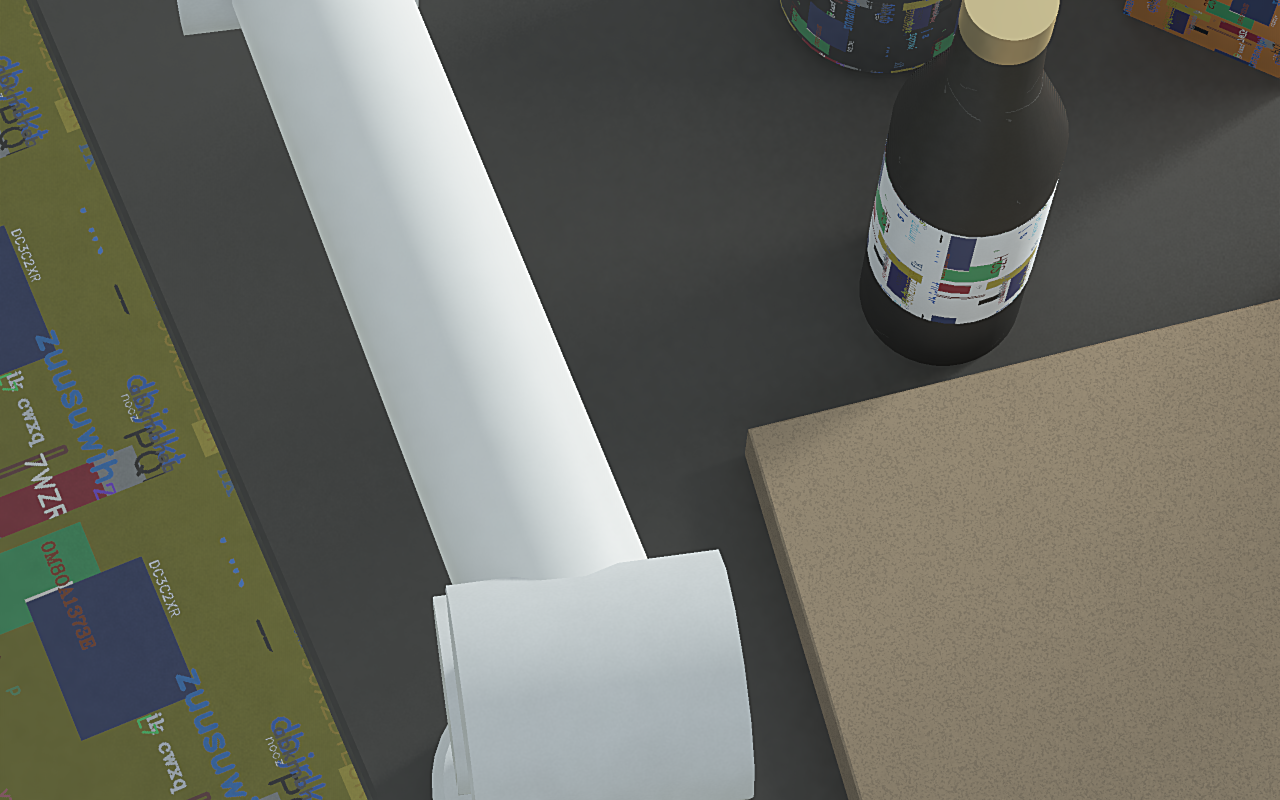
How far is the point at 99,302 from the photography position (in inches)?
85.13

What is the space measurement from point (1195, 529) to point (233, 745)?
863mm

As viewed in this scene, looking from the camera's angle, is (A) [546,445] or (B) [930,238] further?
(B) [930,238]

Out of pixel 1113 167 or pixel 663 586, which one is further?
pixel 1113 167

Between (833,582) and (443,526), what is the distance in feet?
1.261

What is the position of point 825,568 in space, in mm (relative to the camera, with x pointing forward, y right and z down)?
(1317, 65, 59)

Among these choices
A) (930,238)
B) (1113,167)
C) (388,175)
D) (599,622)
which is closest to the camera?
(599,622)

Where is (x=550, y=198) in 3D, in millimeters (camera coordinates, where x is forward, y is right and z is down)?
(1397, -33, -75)

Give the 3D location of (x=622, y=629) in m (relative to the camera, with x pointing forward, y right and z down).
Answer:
(0.906, -0.004, 0.056)

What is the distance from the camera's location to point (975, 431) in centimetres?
133.8

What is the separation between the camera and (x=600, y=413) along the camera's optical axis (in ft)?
4.480

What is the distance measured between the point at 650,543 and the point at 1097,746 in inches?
6.96

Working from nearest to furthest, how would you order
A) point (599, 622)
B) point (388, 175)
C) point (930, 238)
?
1. point (599, 622)
2. point (388, 175)
3. point (930, 238)

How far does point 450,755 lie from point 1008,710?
0.194m

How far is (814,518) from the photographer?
1.324 m

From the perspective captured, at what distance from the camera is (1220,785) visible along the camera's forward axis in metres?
1.291

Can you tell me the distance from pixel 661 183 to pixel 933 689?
22.7cm

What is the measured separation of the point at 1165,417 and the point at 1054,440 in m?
0.041

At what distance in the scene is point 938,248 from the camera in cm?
128.3

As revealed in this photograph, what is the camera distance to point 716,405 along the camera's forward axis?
4.488ft

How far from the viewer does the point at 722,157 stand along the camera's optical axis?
1.405 m

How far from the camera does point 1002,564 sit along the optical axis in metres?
1.320
